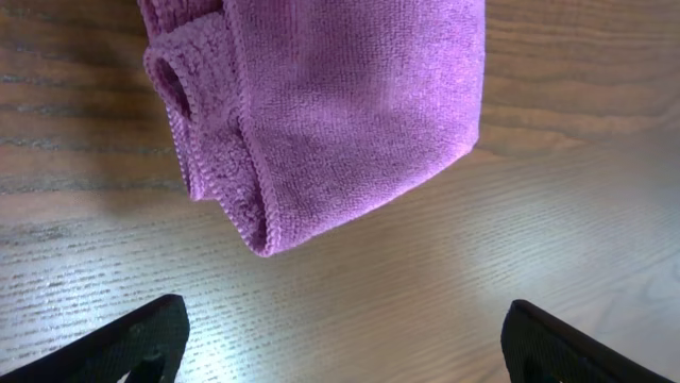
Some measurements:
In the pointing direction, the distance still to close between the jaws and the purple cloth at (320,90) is 6.8 cm.
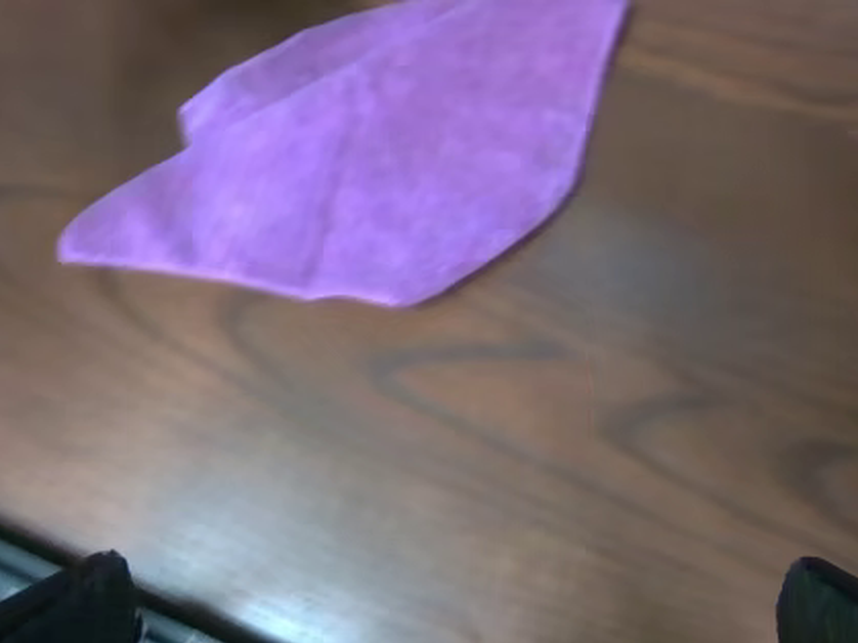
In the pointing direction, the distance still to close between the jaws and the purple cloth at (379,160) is 34.9 cm.
